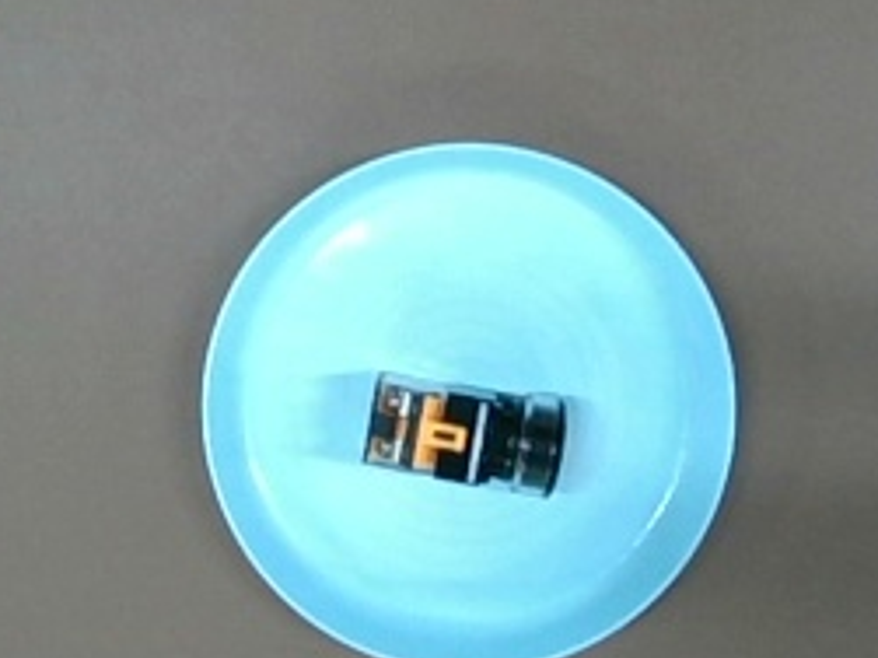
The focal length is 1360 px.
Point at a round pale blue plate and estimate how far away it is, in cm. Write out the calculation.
Position in the image: (449, 264)
Edge pixels: (204, 409), (732, 409)
Size in the image = 732 - 204 = 528 px
Real size ~ 18.5 cm
Depth = focal length * real size / size in the image = 1360 * 18.5 / 528 = 47.7 cm
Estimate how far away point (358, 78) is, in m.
0.490
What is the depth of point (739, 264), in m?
0.487
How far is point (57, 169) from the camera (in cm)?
49.4
